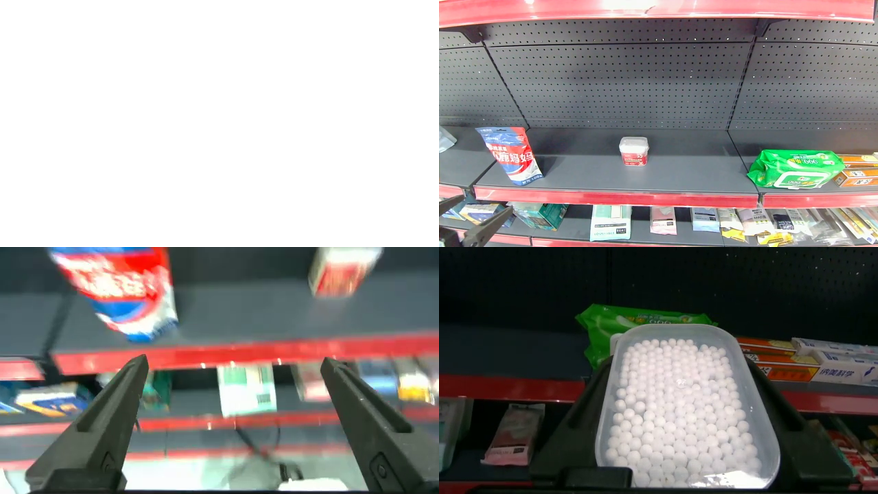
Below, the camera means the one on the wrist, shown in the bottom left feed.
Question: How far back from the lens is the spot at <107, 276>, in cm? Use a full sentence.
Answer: By my estimate, the spot at <107, 276> is 27.1 cm from the camera.

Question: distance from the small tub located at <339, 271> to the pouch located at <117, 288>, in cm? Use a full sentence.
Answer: The distance of the small tub located at <339, 271> from the pouch located at <117, 288> is about 32.6 cm.

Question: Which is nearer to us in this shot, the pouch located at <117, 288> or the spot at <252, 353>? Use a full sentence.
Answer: Between the spot at <252, 353> and the pouch located at <117, 288>, the nearer to the camera turns out to be the pouch located at <117, 288>.

